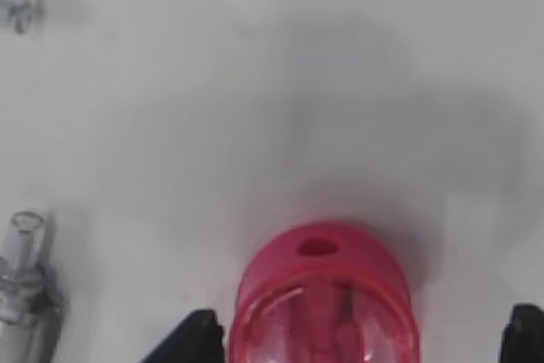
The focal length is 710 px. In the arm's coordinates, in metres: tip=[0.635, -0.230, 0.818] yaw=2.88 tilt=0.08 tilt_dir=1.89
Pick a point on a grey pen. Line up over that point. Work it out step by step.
Grey pen: at (3, 350)
Spot straight below the gripper: (357, 293)
Gap right in the picture ≈ -0.067 m
Gap up in the picture ≈ -0.016 m
Picture right, in the arm's axes = (cos(yaw), sin(yaw)) = (cos(2.88), sin(2.88)) = (-0.966, 0.259)
Picture up, in the arm's axes = (-sin(yaw), cos(yaw)) = (-0.259, -0.966)
Move = gap right × picture right + gap up × picture up = -0.067 × (-0.966, 0.259) + (-0.016) × (-0.259, -0.966) = (0.069, -0.002) m
Target = tip + move = (0.635, -0.230) + (0.069, -0.002) = (0.704, -0.232) m
Distance to move = √(0.069² + (-0.002)²) = 0.069 m
Lined up before moving (within 0.02 m)? 0.069 ≥ 0.02, so no
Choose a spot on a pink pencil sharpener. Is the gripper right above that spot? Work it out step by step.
Pink pencil sharpener: at (324, 328)
Spot straight below the gripper: (357, 293)
Gap right in the picture ≈ -0.006 m
Gap up in the picture ≈ -0.008 m
Picture right, in the arm's axes = (cos(yaw), sin(yaw)) = (cos(2.88), sin(2.88)) = (-0.966, 0.259)
Picture up, in the arm's axes = (-sin(yaw), cos(yaw)) = (-0.259, -0.966)
Move = gap right × picture right + gap up × picture up = -0.006 × (-0.966, 0.259) + (-0.008) × (-0.259, -0.966) = (0.008, 0.006) m
Target = tip + move = (0.635, -0.230) + (0.008, 0.006) = (0.643, -0.224) m
Distance to move = √(0.008² + 0.006²) = 0.010 m
Lined up (within 0.02 m)? 0.010 < 0.02, so yes
